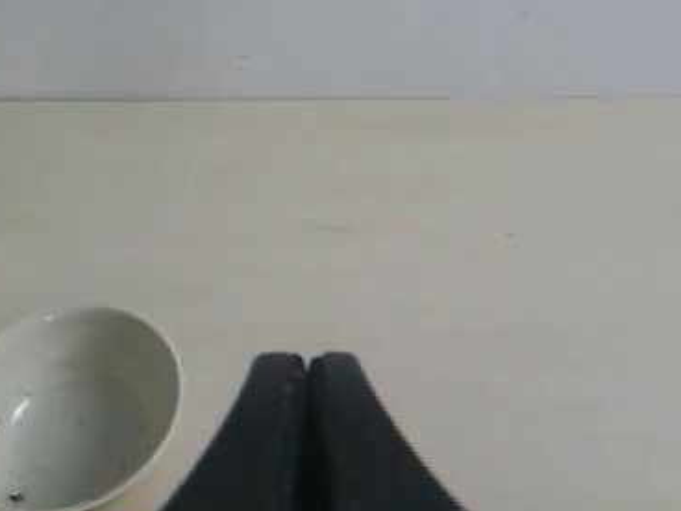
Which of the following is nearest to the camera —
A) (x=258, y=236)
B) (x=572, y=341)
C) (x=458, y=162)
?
(x=572, y=341)

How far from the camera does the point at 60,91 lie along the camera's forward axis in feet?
2.363

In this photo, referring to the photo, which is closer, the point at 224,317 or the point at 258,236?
the point at 224,317

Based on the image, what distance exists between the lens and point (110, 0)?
2.130 feet

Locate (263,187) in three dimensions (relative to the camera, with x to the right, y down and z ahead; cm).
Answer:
(-5.6, -4.9, 65.8)

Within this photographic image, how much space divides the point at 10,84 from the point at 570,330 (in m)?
0.467

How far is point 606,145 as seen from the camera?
0.680 metres

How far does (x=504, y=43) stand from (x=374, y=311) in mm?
235

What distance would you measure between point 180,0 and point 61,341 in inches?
10.51

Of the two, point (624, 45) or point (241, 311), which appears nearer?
point (241, 311)

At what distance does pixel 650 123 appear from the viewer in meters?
0.696

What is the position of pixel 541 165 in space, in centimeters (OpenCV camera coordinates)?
(14.5, -6.5, 66.6)

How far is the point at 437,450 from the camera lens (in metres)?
0.523

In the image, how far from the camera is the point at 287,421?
0.098 m

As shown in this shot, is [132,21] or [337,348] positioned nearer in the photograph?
[337,348]

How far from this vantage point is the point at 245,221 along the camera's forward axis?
637 millimetres

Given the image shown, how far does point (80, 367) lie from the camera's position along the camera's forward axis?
537mm

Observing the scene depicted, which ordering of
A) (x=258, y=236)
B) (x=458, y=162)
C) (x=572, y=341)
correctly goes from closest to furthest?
(x=572, y=341) → (x=258, y=236) → (x=458, y=162)

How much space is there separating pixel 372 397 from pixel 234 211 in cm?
54.4

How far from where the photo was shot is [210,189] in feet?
2.158

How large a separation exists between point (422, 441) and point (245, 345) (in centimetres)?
12.3

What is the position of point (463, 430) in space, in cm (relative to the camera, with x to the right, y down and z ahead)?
(6.9, 9.8, 53.1)

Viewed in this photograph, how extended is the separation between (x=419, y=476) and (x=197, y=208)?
0.569 m
